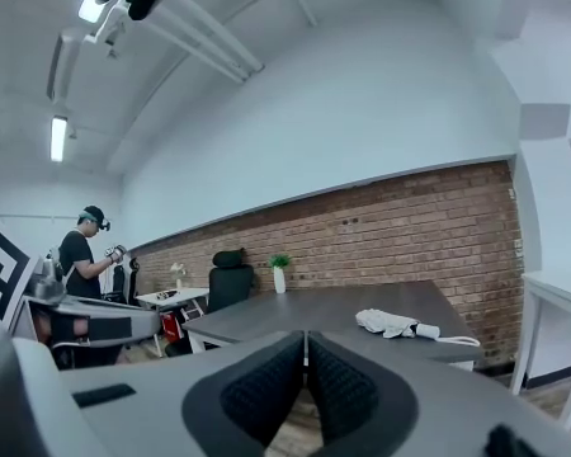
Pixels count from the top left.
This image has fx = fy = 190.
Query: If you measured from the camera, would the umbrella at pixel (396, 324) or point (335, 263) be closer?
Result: The umbrella at pixel (396, 324) is nearer the lens.
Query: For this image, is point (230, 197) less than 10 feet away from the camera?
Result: yep
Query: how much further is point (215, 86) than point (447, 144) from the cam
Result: It's 3.7 feet farther away.
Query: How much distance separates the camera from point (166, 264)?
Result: 8.3 feet or so.
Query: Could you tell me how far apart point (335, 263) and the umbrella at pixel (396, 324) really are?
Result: That's roughly 2.7 feet.
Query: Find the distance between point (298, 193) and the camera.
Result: I'd say 4.3 feet.
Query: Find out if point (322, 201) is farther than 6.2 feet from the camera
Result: nope
